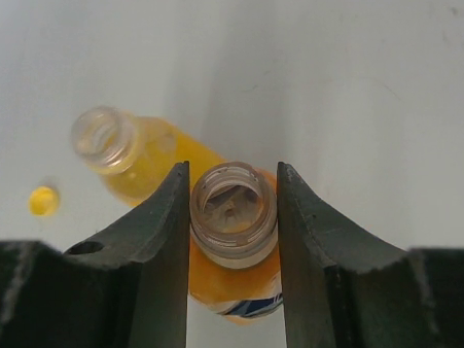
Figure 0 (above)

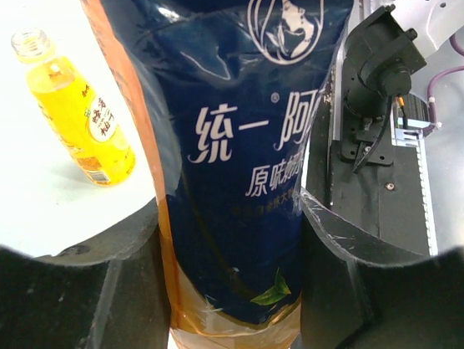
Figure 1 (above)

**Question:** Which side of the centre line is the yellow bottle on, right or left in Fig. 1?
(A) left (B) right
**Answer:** A

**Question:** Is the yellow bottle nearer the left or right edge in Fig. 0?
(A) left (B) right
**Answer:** A

